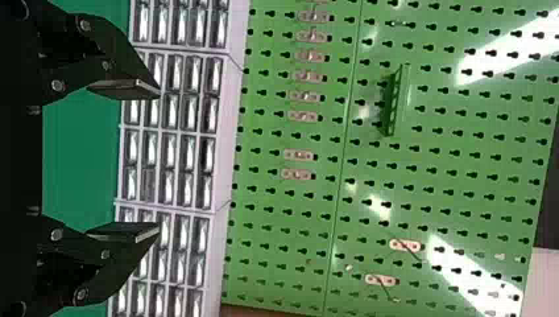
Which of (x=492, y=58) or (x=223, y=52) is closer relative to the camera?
(x=223, y=52)

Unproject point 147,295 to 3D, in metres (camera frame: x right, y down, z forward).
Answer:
(-0.292, 0.292, 0.616)

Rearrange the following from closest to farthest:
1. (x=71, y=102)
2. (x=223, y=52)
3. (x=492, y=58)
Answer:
1. (x=71, y=102)
2. (x=223, y=52)
3. (x=492, y=58)

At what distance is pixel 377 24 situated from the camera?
0.703m

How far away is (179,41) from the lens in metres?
0.586

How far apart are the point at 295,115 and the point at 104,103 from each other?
424mm

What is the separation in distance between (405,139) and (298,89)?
0.978ft

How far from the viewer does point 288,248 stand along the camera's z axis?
2.484 feet

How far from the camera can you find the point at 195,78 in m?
0.577

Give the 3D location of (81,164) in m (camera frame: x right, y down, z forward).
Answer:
(-0.365, 0.006, 0.516)

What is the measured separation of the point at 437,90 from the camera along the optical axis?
70.2 centimetres

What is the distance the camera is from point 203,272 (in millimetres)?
622

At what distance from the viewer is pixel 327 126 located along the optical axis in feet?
2.389

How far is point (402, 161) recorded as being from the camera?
0.721m

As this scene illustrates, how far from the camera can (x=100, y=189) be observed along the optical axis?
0.575 m

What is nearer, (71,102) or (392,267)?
(71,102)

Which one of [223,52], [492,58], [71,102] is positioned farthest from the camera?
[492,58]

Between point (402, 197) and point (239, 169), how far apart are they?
428 millimetres

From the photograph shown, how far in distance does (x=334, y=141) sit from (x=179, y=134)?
0.372 metres

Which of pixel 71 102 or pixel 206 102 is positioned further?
pixel 206 102

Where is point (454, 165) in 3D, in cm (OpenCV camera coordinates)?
(43.6, 1.1, 71.2)

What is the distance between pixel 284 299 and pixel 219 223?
289mm

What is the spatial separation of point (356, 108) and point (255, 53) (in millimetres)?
295
